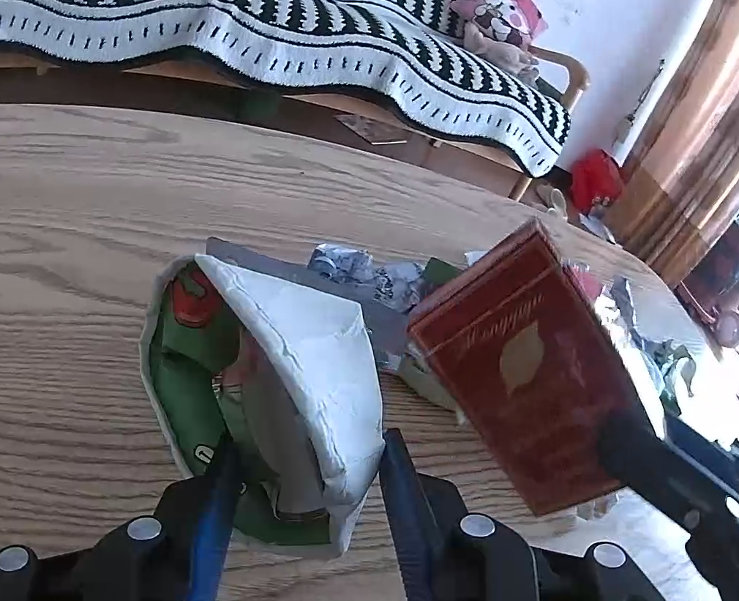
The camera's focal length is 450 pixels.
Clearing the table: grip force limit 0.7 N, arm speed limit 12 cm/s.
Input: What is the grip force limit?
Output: The grip force limit is 0.7 N.
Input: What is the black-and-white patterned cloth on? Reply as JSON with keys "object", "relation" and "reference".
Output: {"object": "black-and-white patterned cloth", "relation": "on", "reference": "wooden bench"}
Input: Find how much deeper the point at (622, 64) is than the green-and-white paper bag at (275, 370) in this image. (in centimeters) Digits only.
Output: 177.3
Input: Depth reading at the point at (78, 542)? (in centimeters) Digits only.
Output: 11.9
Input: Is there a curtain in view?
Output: Yes, an orange-brown curtain hangs on the right.
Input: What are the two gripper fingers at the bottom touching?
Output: They are touching a crumpled piece of packaging that is green on one side and white on the other.
